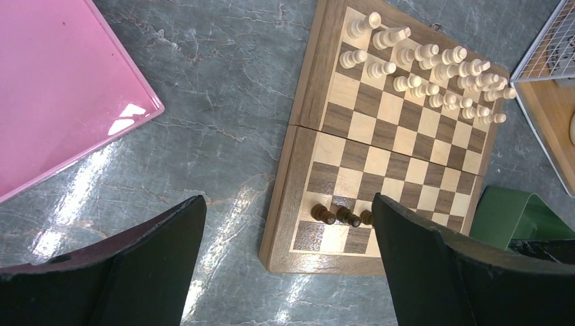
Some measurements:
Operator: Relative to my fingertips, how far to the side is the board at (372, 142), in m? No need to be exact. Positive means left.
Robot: -0.09
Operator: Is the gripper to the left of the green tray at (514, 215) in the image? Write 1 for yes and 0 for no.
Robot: 1
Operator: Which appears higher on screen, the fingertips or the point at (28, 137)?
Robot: the point at (28, 137)
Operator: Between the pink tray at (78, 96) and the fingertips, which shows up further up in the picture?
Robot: the pink tray at (78, 96)
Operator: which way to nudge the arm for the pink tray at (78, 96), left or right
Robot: left
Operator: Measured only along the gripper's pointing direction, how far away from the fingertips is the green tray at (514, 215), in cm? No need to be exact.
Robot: 11
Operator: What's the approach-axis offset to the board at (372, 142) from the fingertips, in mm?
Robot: 132
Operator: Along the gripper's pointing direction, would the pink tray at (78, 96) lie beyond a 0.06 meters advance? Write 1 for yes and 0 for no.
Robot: 1
